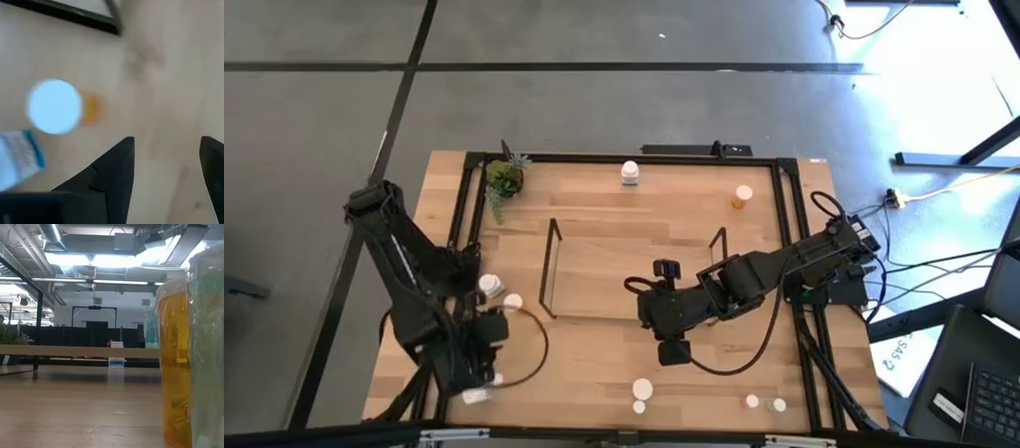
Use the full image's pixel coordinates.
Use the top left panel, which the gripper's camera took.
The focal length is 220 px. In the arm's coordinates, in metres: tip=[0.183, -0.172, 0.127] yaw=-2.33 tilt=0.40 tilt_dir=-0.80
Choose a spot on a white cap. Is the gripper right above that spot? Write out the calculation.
White cap: pixel (54, 106)
Going straight down, the gripper lands at: (153, 133)
Gap right in the image ≈ -0.084 m
Gap up in the image ≈ 0.026 m
Image right, in the arm's axes = (cos(yaw), sin(yaw)) = (cos(-2.33), sin(-2.33)) = (-0.688, -0.725)
Image up, in the arm's axes = (-sin(yaw), cos(yaw)) = (0.725, -0.688)
Move = gap right × image right + gap up × image up = -0.084 × (-0.688, -0.725) + 0.026 × (0.725, -0.688) = (0.077, 0.043) m
New position = tip + move = (0.183, -0.172) + (0.077, 0.043) = (0.260, -0.129) m
Length of the move = √(0.077² + 0.043²) = 0.088 m
Lined up (within 0.02 m)? 0.088 ≥ 0.02, so no
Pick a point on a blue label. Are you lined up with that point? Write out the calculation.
Blue label: pixel (27, 153)
Going straight down, the gripper lands at: (153, 133)
Gap right in the image ≈ -0.126 m
Gap up in the image ≈ -0.019 m
Image right, in the arm's axes = (cos(yaw), sin(yaw)) = (cos(-2.33), sin(-2.33)) = (-0.688, -0.725)
Image up, in the arm's axes = (-sin(yaw), cos(yaw)) = (0.725, -0.688)
Move = gap right × image right + gap up × image up = -0.126 × (-0.688, -0.725) + (-0.019) × (0.725, -0.688) = (0.073, 0.104) m
New position = tip + move = (0.183, -0.172) + (0.073, 0.104) = (0.256, -0.068) m
Length of the move = √(0.073² + 0.104²) = 0.127 m
Lined up (within 0.02 m)? 0.127 ≥ 0.02, so no
